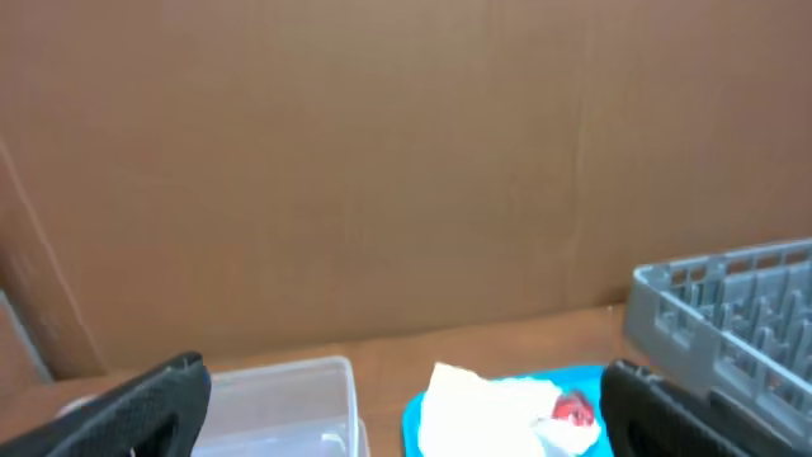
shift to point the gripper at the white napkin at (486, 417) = 9 cm right, 34 cm down
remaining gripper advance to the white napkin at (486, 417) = 27 cm
